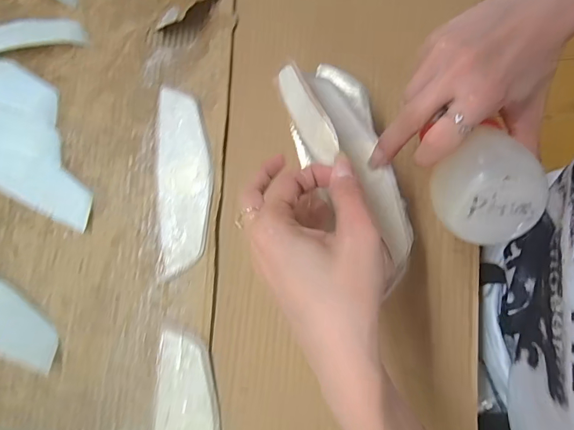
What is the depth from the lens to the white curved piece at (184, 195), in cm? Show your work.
Edges: (174, 88), (179, 275)
True span across the line of sight ~ 17.1 cm
Apparent span = sqrt((179 - 174)**2 + (275 - 88)**2) = 187 px
Focal length ~ 390 px
Distance = focal length * true span / apparent span = 390 * 17.1 / 187 = 35.7 cm
